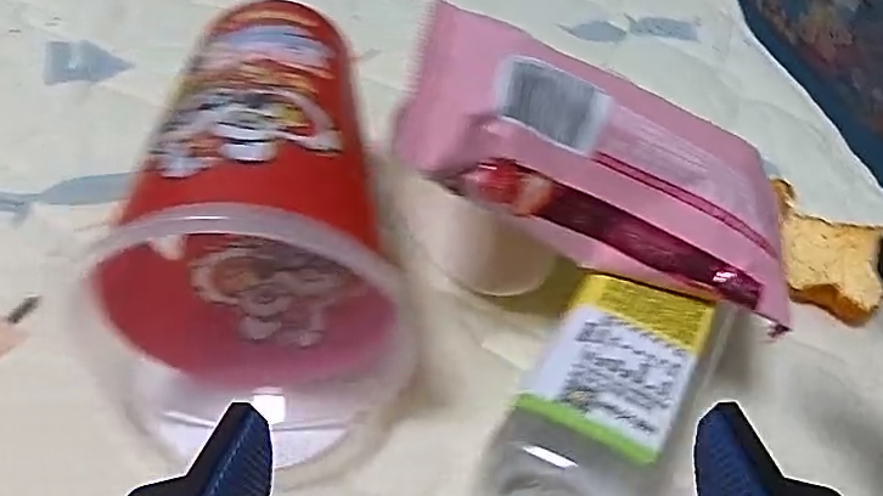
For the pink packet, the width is 5.0 centimetres.
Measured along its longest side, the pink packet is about 11.1 centimetres.
